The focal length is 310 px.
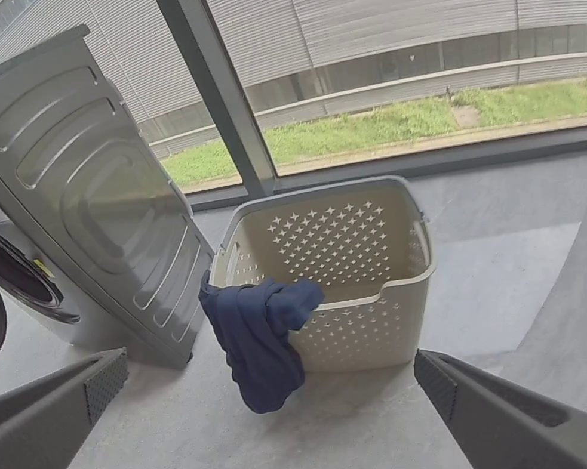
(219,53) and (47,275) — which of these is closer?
(47,275)

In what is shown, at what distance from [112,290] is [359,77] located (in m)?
0.923

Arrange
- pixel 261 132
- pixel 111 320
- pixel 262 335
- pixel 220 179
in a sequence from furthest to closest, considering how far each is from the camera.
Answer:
pixel 220 179 → pixel 261 132 → pixel 111 320 → pixel 262 335

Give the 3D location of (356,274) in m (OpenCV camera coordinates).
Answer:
(0.163, 0.103, 0.798)

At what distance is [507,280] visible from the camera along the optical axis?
0.716 m

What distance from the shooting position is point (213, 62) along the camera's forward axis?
809mm

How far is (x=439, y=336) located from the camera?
68.6cm

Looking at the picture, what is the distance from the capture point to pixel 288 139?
1.116 m

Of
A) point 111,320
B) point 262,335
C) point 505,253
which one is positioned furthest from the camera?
point 505,253

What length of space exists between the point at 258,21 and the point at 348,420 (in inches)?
42.62

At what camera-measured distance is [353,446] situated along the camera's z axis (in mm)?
580

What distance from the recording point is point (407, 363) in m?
0.665

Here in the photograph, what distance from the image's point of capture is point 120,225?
61.6 centimetres

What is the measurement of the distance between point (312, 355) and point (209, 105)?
0.748m

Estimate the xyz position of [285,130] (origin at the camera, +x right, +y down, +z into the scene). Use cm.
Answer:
(-2.5, -37.8, 109.2)

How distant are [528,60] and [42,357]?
2050 millimetres

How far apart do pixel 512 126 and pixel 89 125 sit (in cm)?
131.6

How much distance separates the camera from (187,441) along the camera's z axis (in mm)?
665

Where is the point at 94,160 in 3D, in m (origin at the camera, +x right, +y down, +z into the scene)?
(-0.411, -0.148, 0.552)

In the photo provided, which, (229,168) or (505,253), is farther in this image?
(229,168)

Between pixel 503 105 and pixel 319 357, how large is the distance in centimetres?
100.8

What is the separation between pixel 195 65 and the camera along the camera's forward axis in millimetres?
781

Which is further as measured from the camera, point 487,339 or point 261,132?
point 261,132
